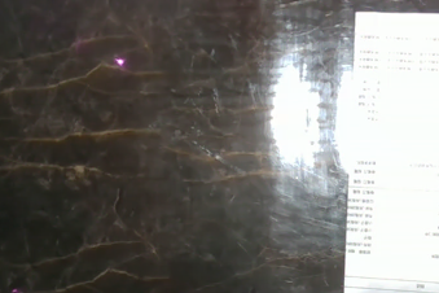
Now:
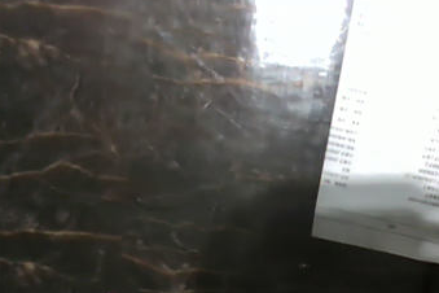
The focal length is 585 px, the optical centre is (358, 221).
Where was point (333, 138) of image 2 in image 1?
[351, 209]
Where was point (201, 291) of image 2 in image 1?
out of view
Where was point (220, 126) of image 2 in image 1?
[247, 215]
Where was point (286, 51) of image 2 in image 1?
[298, 139]
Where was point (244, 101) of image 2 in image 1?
[266, 189]
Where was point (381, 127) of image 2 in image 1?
[395, 193]
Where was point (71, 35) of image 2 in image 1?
[111, 156]
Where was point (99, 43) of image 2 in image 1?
[134, 159]
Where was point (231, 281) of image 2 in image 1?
out of view
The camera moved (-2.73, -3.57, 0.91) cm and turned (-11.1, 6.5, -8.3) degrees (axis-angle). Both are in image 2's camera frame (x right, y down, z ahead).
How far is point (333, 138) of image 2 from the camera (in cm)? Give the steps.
In image 1: (351, 209)
Lens distortion: small
Corrected for the turn = (351, 209) rotated by (11.1, -6.5, 8.3) degrees = (294, 88)
Disparity in y = 88 - 138 = -50 px
Pixels from centre = 88 - 221 = -133 px
Depth = (focal length * move down - pixels from centre * move ahead) / disparity = (585 * (-3.57) - (-133) * 0.91) / (-50) = (-2088.45 - (-121.03)) / (-50) = -1967.42 / (-50) = 39.3 cm
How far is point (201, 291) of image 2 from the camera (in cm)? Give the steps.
In image 1: out of view, so can't triangulate
Depth by eye ~ 41.6 cm
